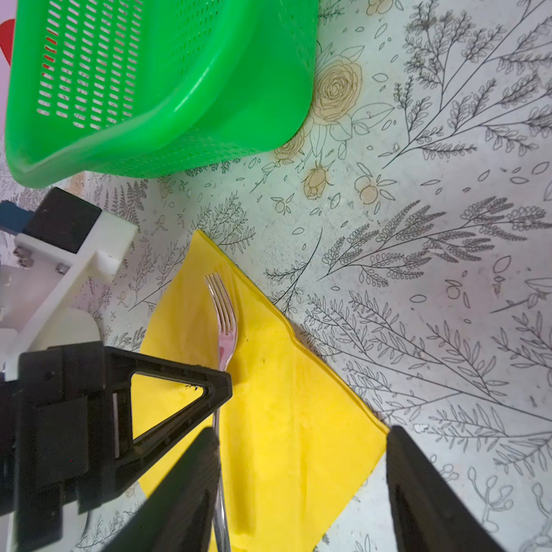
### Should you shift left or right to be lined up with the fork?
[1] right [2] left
[2] left

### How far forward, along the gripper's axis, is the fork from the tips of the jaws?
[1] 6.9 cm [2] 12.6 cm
[2] 12.6 cm

